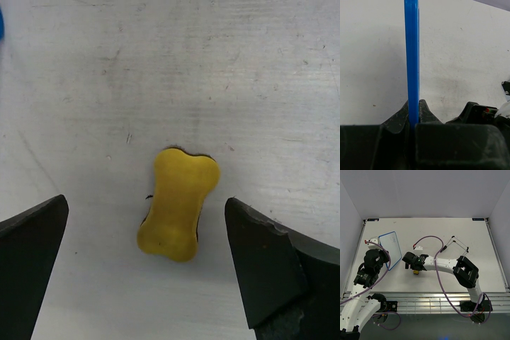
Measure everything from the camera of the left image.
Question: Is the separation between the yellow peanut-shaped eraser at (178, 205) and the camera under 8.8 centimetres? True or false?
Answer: False

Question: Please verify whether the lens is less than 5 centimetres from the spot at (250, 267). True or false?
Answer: False

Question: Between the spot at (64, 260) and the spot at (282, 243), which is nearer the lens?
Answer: The spot at (282, 243)

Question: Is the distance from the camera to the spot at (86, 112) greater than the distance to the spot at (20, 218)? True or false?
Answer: True

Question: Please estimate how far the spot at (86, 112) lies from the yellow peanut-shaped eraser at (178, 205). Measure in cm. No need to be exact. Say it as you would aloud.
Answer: Nine centimetres

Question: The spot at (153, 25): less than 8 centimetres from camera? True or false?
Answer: False

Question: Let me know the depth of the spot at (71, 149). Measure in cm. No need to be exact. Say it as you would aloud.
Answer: Nineteen centimetres

